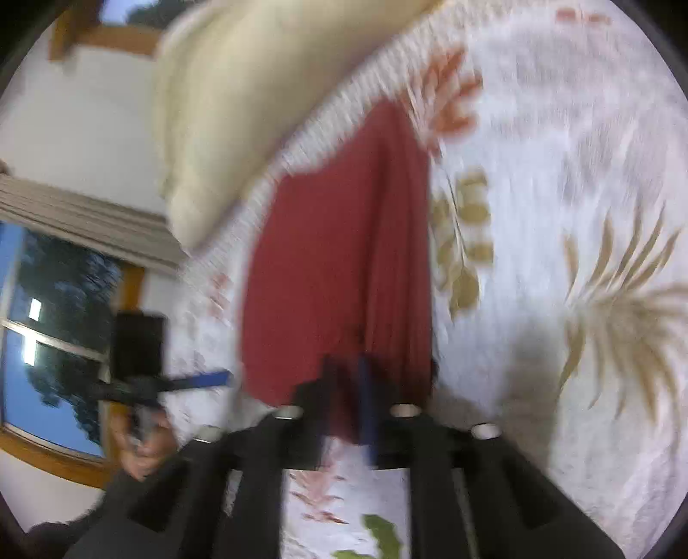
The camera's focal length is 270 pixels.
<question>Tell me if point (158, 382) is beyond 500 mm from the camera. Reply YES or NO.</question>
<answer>NO</answer>
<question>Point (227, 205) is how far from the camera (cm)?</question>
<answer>70.9 cm</answer>
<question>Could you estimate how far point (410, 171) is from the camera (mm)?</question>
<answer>158 mm</answer>
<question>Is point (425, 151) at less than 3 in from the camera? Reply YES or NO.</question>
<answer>NO</answer>
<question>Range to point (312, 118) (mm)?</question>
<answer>441 mm</answer>
